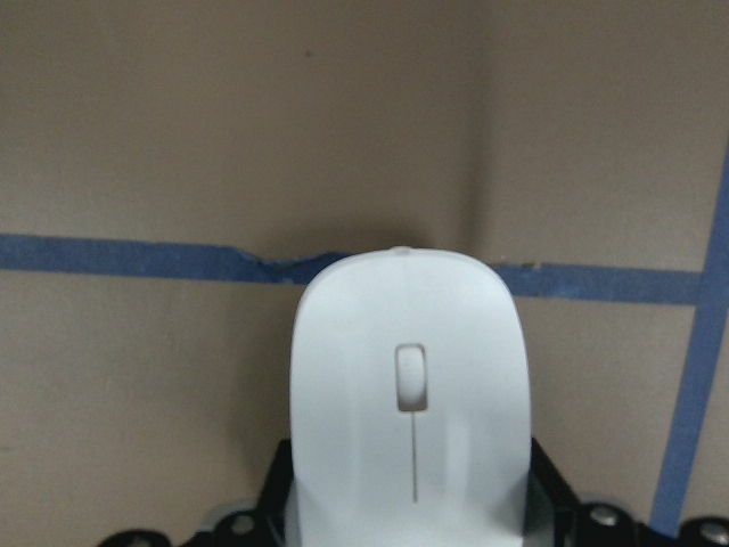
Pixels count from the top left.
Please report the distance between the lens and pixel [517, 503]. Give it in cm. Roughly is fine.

13cm

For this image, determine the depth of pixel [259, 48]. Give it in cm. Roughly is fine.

13cm

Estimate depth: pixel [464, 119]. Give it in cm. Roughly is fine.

14cm

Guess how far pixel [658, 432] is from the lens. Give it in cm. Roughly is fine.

16cm

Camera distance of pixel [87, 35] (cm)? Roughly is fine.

13cm

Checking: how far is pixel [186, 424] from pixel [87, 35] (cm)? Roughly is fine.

11cm

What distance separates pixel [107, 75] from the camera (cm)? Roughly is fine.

14cm

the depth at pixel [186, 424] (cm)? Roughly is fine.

16cm

